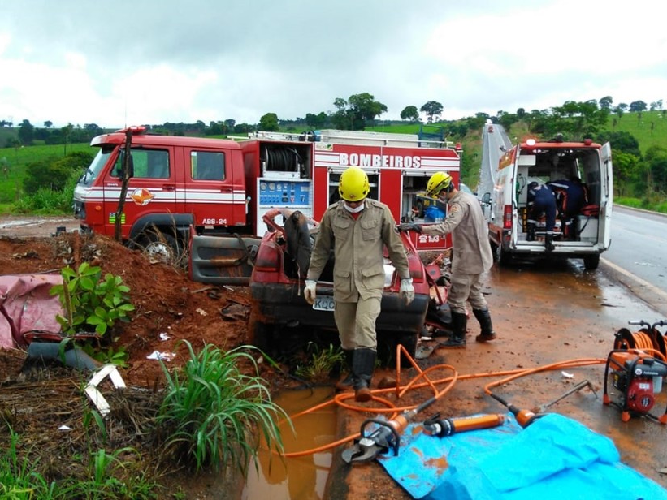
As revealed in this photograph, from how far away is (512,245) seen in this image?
412 inches

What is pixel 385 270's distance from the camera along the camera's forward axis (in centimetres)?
504

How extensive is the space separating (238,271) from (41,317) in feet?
6.68

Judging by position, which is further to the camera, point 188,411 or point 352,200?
point 352,200

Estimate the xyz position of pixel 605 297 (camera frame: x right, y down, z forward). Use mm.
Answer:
(4314, 753, 9040)

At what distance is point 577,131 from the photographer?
117 feet

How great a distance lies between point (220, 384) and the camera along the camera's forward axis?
3308 millimetres

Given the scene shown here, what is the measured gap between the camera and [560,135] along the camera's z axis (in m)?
10.4

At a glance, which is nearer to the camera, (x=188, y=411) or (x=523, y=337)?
(x=188, y=411)

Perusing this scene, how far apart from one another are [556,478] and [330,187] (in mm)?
8545

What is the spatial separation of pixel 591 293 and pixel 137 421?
801 cm

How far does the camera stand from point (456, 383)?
502 centimetres

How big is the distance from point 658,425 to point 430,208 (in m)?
8.47

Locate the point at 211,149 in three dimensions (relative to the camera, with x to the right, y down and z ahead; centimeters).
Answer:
(-207, -171, 986)

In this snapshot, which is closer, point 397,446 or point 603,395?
point 397,446

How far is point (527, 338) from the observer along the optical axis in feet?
21.7

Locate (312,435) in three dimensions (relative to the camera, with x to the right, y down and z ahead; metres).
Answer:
(-0.16, 1.38, 4.28)

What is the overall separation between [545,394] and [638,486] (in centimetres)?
176

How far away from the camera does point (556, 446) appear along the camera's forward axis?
10.4ft

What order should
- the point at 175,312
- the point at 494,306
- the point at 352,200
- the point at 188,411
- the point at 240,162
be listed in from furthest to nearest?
the point at 240,162 > the point at 494,306 > the point at 175,312 > the point at 352,200 > the point at 188,411

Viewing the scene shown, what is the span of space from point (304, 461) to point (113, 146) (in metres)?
7.04

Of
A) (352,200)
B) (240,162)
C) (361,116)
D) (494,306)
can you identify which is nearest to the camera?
(352,200)

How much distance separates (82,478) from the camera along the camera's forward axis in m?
2.79
